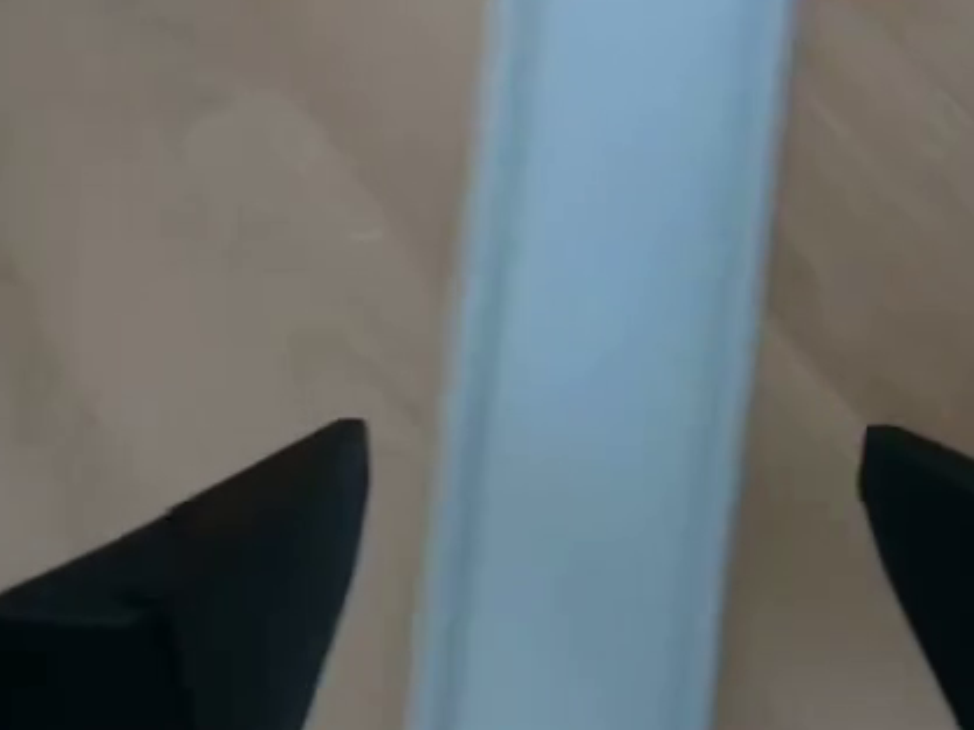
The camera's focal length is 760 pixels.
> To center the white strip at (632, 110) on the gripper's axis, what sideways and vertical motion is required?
Right 0.3 in / up 1.7 in.
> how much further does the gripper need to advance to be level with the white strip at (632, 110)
1.9 in.
